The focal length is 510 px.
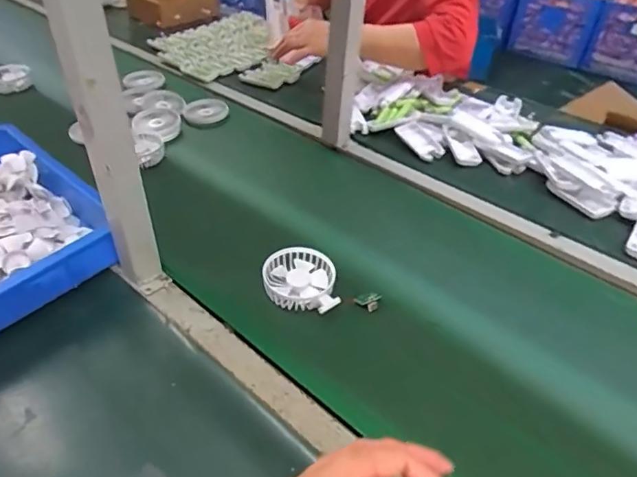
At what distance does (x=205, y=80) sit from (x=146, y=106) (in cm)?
16.6

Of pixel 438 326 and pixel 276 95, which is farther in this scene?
pixel 276 95

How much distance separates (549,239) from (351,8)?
44.4 cm

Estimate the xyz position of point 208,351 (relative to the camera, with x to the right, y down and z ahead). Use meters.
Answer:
(-0.124, 0.127, 0.567)

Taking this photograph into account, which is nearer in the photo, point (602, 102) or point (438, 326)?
point (438, 326)

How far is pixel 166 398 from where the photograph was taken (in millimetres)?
537

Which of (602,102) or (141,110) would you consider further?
(602,102)

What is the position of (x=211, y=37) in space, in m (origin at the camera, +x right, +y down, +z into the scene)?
(-0.277, -0.522, 1.295)

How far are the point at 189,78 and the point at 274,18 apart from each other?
28.3 centimetres

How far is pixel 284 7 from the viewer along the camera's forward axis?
1.203 meters

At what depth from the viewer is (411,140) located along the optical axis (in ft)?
3.043

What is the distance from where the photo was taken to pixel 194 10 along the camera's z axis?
1.531 metres

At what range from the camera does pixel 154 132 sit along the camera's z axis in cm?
90.6

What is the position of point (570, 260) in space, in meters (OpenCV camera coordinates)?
(0.340, 0.030, 0.719)

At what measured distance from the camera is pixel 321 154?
931 millimetres

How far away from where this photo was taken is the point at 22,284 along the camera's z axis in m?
0.560

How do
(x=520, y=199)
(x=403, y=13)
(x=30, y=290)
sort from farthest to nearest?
(x=403, y=13), (x=520, y=199), (x=30, y=290)

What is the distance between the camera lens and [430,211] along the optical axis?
0.798m

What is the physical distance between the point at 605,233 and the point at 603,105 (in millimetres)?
683

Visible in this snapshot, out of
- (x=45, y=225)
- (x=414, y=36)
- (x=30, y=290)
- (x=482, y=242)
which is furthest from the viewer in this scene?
(x=414, y=36)

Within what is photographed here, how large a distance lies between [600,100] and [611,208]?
2.136 feet

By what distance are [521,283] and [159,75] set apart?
33.97 inches

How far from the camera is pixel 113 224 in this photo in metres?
0.669
